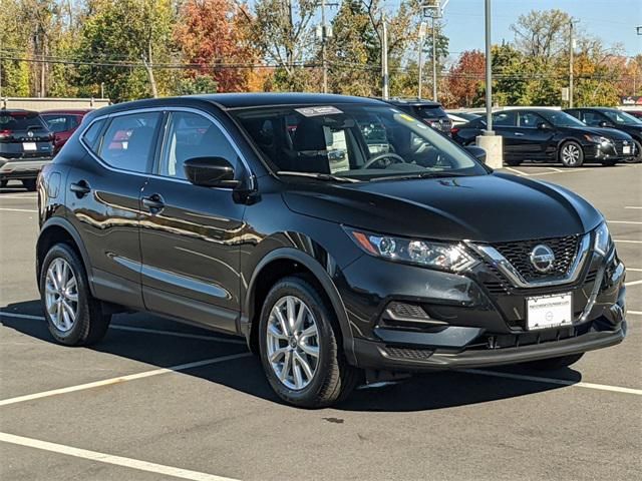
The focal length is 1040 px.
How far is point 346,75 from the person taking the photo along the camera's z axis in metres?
73.8

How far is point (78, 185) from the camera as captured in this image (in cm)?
758

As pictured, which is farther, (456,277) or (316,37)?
(316,37)

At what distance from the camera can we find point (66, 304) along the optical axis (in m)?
7.70

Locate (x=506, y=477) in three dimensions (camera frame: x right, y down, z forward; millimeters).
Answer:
(811, 1039, 4555)

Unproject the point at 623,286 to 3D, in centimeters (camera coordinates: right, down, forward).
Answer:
(175, 26, 600)

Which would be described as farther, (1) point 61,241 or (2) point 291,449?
(1) point 61,241

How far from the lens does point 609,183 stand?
21750 millimetres

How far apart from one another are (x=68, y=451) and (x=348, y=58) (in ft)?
231

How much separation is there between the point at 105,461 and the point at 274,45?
67590 millimetres

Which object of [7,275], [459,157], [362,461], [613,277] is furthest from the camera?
[7,275]

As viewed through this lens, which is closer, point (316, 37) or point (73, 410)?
point (73, 410)

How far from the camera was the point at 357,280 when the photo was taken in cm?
529

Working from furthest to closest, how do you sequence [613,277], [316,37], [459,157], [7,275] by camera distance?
[316,37], [7,275], [459,157], [613,277]

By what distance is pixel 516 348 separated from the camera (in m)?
5.30

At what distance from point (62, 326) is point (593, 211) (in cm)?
398

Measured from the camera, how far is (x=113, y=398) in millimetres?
6184

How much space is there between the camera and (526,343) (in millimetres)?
5344

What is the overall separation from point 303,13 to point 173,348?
209 feet

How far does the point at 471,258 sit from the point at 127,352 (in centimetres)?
320

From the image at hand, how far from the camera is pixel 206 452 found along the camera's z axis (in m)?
5.05

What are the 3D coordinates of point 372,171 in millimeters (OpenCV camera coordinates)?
(315, -418, 6332)

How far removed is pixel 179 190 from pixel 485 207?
6.73 ft
